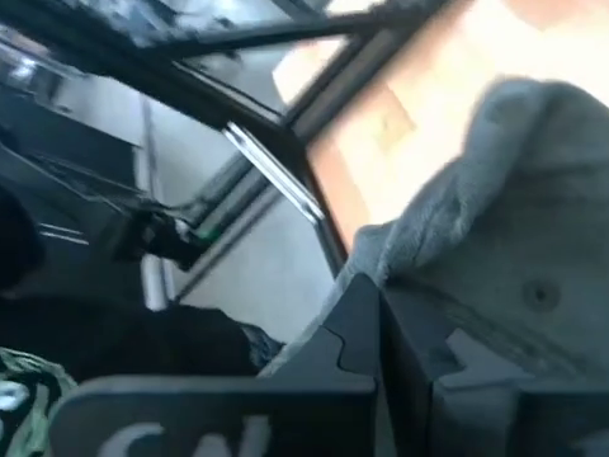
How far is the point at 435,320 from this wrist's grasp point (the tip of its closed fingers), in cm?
3.4

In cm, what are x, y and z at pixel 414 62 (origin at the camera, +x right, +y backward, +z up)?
(12.8, -46.5, 19.2)

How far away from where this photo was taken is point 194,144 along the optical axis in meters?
2.90

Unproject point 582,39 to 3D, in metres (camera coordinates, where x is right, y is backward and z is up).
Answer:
(0.240, -0.331, 0.163)

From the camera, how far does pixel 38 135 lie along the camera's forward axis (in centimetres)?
297.8

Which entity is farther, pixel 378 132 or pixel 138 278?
pixel 138 278

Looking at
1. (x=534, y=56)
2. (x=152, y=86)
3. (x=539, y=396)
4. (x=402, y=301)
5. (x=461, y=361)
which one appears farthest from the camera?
(x=152, y=86)

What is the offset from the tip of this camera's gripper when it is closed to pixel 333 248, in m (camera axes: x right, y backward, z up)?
(0.014, -0.373, -0.005)

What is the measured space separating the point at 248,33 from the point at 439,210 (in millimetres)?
413

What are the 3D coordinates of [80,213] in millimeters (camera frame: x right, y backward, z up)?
(-310, -600, 20)

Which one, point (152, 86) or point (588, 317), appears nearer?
point (588, 317)

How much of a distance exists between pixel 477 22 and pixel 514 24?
1.69 inches

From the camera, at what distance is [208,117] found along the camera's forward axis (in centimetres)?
48.9

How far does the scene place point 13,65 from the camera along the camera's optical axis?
13.692 ft

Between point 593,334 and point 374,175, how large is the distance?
0.37 m

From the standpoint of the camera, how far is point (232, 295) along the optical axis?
2083 mm

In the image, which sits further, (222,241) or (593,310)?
(222,241)

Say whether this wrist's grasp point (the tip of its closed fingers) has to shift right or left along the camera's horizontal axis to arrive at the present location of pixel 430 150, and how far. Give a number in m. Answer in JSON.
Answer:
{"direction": "right", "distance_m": 0.112}

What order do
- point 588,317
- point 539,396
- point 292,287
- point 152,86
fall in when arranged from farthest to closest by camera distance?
point 292,287 → point 152,86 → point 588,317 → point 539,396

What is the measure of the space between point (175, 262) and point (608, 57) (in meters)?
0.62

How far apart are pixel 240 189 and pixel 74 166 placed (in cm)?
276.3

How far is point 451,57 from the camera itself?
1.408 ft

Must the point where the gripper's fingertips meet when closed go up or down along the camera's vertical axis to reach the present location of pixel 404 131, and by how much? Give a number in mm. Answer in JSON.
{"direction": "up", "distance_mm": 126}

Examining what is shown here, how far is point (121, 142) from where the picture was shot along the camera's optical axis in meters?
3.58

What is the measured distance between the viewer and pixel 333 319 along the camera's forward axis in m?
0.08

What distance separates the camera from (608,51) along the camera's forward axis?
0.31 metres
